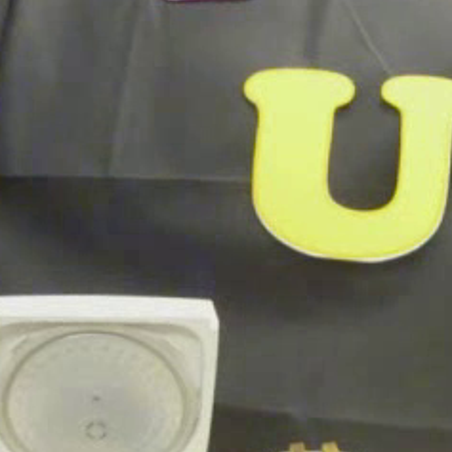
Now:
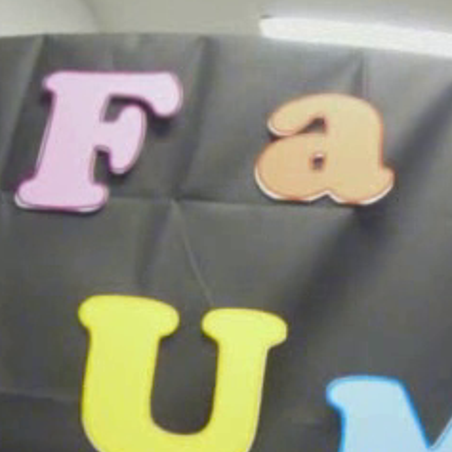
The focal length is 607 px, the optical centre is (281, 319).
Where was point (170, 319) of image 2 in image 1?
[346, 89]
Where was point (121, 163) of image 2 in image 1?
out of view
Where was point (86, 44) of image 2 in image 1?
out of view
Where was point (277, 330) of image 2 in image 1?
out of view
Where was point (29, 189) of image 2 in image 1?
out of view
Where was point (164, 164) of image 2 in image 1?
out of view
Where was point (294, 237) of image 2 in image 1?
out of view
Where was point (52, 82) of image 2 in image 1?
out of view
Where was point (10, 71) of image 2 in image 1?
out of view
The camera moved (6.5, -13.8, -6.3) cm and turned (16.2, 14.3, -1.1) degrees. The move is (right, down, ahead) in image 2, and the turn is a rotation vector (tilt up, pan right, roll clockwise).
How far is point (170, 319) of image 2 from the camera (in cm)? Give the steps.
Same point in image 1: (346, 89)
Lens distortion: too large to triangulate
Depth by eye: about 104.8 cm
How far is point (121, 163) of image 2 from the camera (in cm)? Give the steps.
Same point in image 1: out of view, so can't triangulate
Depth by eye: about 112.4 cm
